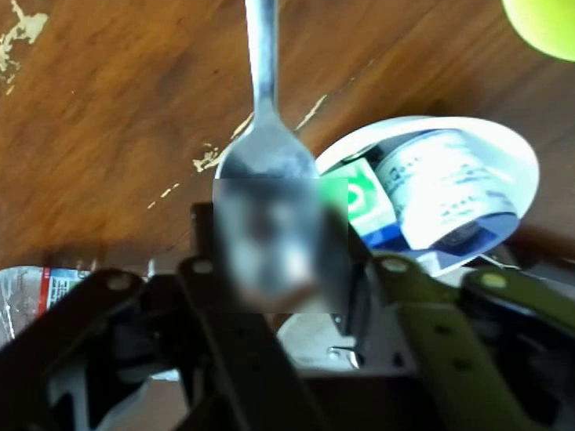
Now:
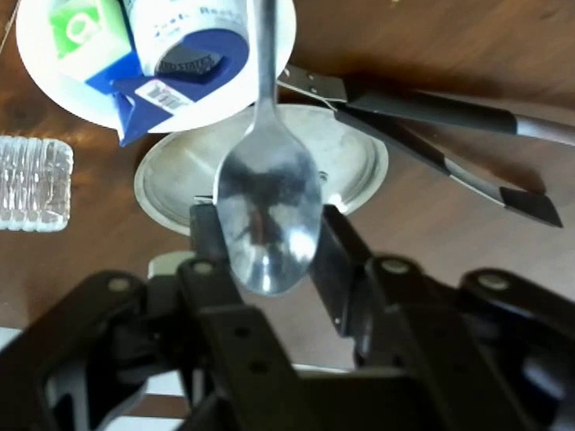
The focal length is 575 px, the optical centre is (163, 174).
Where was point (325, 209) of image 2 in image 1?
moved
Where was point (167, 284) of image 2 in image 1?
on the gripper
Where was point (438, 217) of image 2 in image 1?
hidden
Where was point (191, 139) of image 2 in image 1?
hidden
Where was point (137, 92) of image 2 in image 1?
hidden
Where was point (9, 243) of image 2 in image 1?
hidden
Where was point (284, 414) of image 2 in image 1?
on the gripper
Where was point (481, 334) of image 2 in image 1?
on the gripper
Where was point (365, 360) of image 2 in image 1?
on the gripper
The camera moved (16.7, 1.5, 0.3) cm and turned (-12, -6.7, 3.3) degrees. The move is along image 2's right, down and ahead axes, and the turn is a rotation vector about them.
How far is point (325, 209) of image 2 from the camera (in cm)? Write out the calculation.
Same point in image 1: it moved, so can't triangulate
Depth by eye ≈ 16.1 cm
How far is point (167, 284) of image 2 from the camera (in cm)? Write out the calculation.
Same point in image 1: it moves with the camera, so can't triangulate
Depth by eye ≈ 12.8 cm
